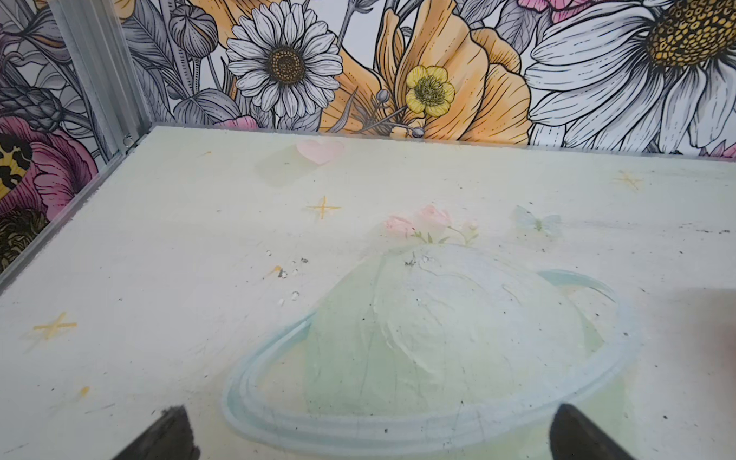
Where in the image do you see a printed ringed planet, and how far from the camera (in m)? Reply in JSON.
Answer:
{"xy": [428, 347], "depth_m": 0.234}

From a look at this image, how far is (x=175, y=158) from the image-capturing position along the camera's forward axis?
370mm

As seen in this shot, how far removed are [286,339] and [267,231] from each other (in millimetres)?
101

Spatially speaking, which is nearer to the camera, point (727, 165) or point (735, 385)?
point (735, 385)

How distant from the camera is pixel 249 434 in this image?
7.56 inches

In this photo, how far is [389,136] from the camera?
0.468m

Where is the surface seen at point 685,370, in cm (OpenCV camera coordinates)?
(20.2, 8.3, 23.1)

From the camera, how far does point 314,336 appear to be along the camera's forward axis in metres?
0.236

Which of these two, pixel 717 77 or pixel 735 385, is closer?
pixel 735 385

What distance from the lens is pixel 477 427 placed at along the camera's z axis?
20.1cm

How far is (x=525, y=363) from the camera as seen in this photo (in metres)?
0.229

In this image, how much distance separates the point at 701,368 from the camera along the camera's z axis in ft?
0.763

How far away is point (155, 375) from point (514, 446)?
201 millimetres

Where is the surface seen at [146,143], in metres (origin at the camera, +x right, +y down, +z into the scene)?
(-0.233, -0.086, 0.387)

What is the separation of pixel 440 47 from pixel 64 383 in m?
0.414

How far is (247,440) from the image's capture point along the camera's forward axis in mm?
190

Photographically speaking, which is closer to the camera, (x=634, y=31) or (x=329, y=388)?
(x=329, y=388)

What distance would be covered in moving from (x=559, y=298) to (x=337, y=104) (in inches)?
12.40
